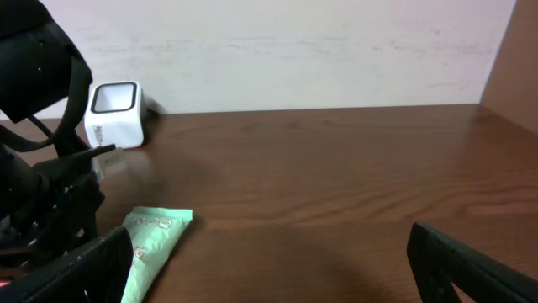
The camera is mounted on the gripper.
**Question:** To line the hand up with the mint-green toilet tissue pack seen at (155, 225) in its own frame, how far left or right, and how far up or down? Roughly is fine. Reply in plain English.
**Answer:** To line the gripper up with the mint-green toilet tissue pack seen at (155, 225) in its own frame, it should move 12 centimeters to the left and 12 centimeters down.

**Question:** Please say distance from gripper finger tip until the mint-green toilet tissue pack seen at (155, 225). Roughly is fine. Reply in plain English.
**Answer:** Distance from the claw tips to the mint-green toilet tissue pack seen at (155, 225) is estimated at 23 centimeters.

